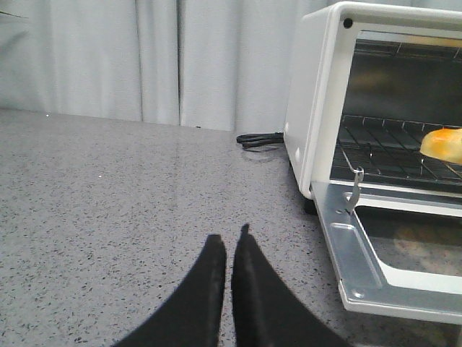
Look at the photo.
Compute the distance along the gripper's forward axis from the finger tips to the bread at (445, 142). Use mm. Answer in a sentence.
The along-axis distance from the fingertips to the bread at (445, 142) works out to 202 mm.
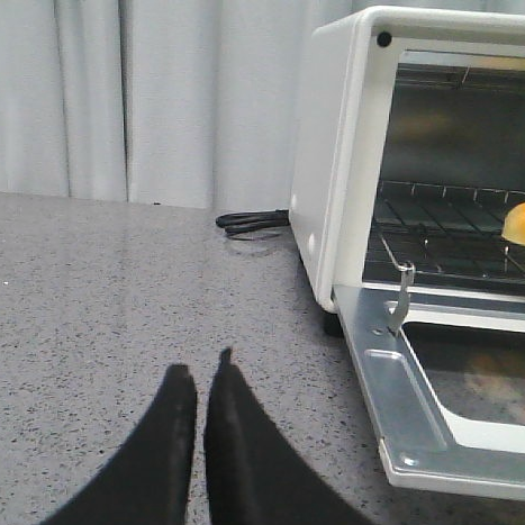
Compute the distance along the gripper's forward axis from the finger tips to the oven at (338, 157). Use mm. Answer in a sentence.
The along-axis distance from the fingertips to the oven at (338, 157) works out to 215 mm.
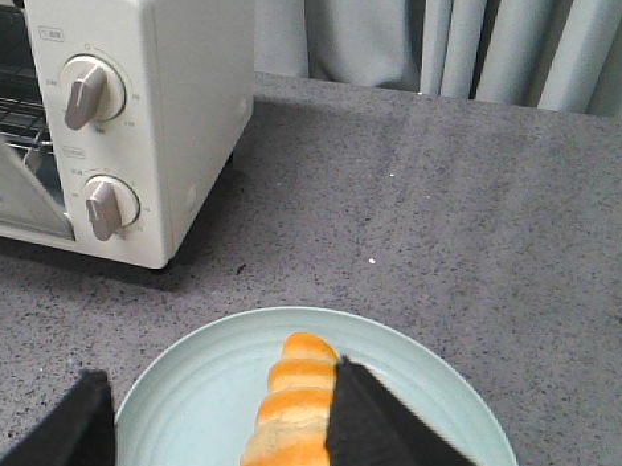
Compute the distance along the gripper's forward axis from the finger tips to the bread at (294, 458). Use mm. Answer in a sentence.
The along-axis distance from the fingertips to the bread at (294, 458) works out to 145 mm.
